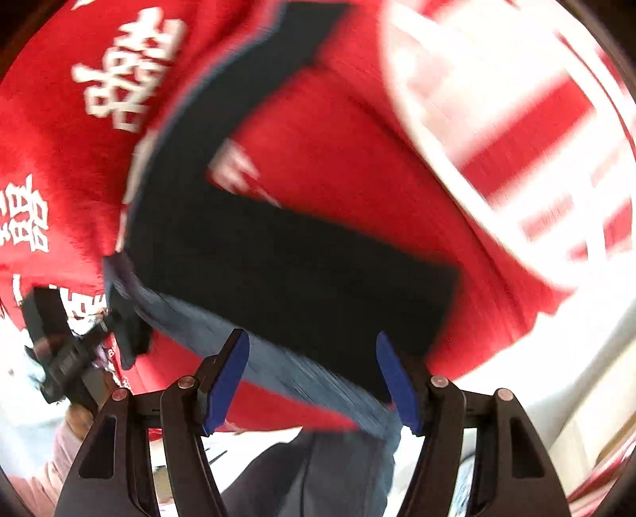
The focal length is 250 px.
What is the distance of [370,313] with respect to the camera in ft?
0.508

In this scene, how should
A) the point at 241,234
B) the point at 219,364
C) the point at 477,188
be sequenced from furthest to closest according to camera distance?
the point at 241,234 > the point at 477,188 > the point at 219,364

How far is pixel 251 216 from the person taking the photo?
183mm

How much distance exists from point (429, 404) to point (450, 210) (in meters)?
0.110

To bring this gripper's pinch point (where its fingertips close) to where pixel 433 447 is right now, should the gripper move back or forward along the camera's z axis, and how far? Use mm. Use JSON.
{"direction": "back", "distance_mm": 83}

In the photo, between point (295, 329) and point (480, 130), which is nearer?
point (480, 130)

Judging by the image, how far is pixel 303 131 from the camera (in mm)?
152

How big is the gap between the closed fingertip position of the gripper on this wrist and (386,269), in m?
0.061

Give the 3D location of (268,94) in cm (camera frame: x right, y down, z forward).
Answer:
(-3.6, -14.6, 16.2)

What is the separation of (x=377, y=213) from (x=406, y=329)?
0.076m

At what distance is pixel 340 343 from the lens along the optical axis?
0.541ft

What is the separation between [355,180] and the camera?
0.145 metres

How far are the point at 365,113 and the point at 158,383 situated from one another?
0.535m

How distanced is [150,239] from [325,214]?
0.732ft

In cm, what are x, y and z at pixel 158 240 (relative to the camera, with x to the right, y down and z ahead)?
(-17.8, -3.6, 24.1)

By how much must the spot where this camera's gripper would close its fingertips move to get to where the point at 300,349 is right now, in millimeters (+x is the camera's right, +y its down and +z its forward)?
(-10, 22, 48)

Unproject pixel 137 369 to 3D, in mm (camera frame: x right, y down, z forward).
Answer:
(-494, 276, 519)

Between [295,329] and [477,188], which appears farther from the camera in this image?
[295,329]

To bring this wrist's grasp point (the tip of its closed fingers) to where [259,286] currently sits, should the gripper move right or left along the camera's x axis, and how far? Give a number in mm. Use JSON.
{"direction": "left", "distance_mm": 42}

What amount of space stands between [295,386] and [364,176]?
6.82 inches

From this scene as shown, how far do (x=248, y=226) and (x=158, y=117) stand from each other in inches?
11.25

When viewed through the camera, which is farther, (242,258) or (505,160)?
(242,258)

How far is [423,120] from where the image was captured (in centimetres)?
11.9

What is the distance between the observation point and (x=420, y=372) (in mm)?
80

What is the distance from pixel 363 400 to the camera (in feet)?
0.547

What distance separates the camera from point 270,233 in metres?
0.178

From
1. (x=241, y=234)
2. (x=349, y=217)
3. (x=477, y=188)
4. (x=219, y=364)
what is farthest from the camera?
(x=241, y=234)
